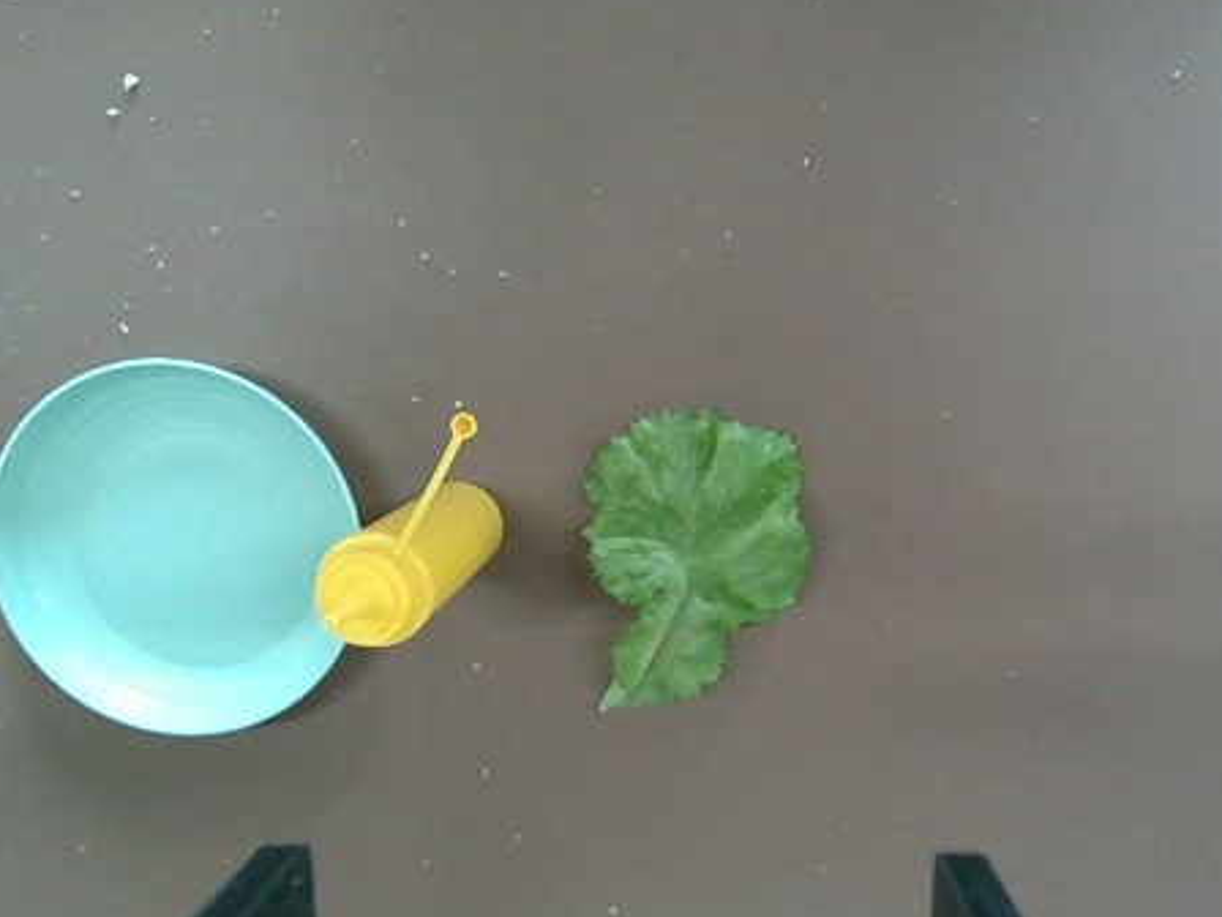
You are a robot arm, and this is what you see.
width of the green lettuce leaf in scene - 109mm
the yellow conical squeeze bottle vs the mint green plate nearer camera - The yellow conical squeeze bottle
